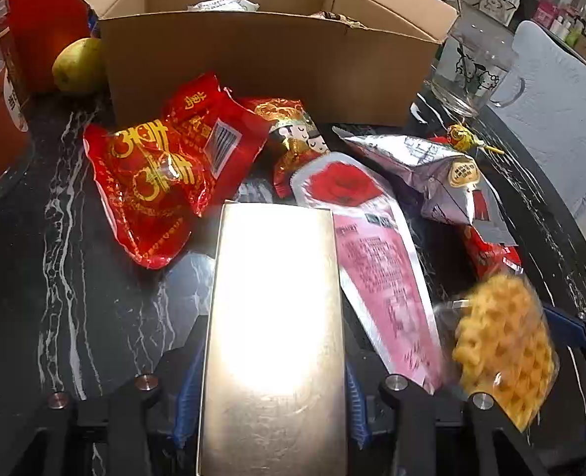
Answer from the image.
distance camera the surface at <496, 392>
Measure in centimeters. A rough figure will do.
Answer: About 10 cm from the camera.
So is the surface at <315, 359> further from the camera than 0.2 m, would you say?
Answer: no
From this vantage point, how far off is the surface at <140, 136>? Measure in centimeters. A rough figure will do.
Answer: It's 13 cm away.
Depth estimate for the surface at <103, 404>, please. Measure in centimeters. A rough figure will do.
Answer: 6 cm, roughly.
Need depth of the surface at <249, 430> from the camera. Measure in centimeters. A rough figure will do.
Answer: Its depth is about 8 cm.
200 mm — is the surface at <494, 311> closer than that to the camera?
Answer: yes
